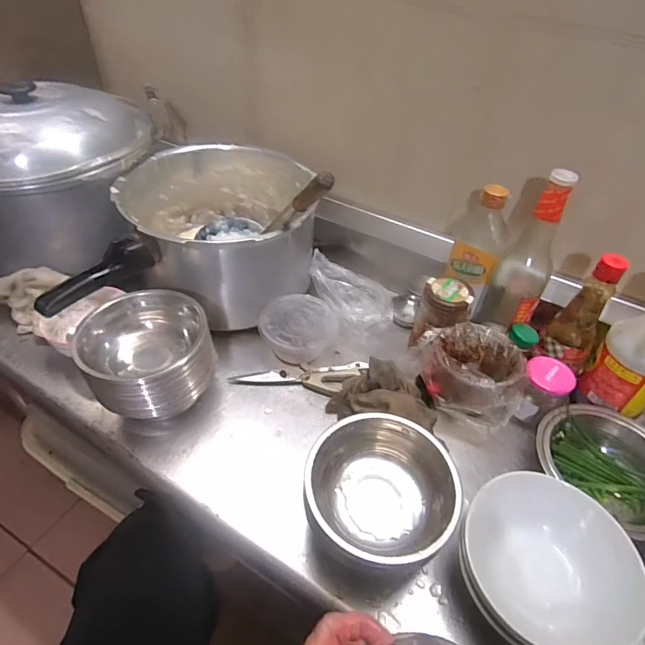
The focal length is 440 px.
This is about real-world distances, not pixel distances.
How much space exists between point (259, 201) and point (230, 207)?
5.9 cm

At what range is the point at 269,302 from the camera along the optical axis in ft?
2.166

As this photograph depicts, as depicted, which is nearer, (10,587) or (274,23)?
(274,23)

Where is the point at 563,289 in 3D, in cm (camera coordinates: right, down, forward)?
(34.2, -4.7, 62.6)

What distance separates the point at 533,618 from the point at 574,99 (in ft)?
1.927

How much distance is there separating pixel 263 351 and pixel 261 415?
113 mm

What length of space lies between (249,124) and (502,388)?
2.030ft

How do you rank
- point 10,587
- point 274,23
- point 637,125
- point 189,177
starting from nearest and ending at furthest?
point 637,125
point 274,23
point 189,177
point 10,587

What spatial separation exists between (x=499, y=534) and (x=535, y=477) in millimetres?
69

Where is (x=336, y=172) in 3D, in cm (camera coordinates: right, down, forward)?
(2.3, -25.4, 74.2)

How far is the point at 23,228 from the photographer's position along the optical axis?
0.665 meters

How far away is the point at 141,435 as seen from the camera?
1.846ft

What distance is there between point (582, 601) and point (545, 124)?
0.550m

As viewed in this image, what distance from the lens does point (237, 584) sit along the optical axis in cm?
48.4

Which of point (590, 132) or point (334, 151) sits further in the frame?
point (334, 151)

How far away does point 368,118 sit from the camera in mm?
684

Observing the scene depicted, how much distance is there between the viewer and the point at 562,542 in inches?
17.27

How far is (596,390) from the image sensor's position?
586 millimetres

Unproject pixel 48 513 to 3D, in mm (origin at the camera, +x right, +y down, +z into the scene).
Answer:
(-698, 486, 1122)

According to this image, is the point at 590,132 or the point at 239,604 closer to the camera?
the point at 239,604

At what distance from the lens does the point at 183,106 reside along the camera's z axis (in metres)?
0.854

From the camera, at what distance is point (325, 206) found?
0.775 meters

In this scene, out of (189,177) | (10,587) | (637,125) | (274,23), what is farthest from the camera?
(10,587)
